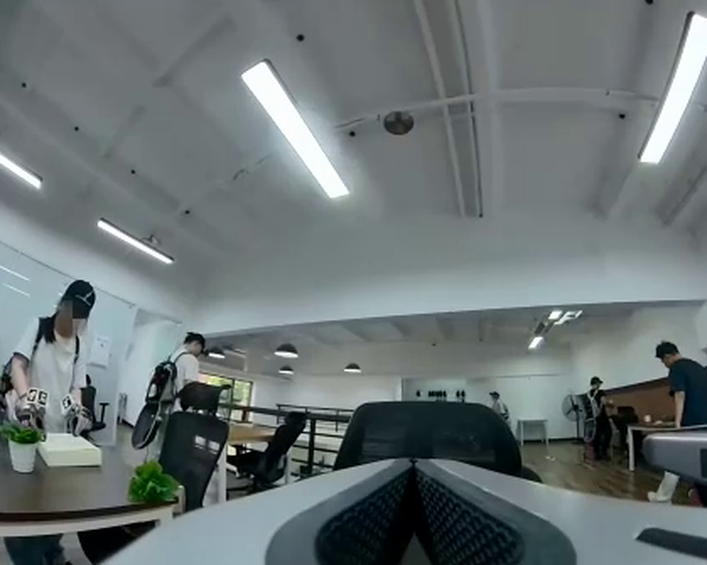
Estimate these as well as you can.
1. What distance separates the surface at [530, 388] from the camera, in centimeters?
~394.3 cm
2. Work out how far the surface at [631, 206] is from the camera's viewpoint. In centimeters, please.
~187.0 cm
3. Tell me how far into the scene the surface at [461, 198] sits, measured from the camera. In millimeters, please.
~2664 mm
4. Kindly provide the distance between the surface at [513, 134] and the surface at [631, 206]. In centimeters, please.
~174.8 cm
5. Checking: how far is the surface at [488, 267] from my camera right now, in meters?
~2.523 m
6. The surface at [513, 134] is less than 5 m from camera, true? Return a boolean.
true
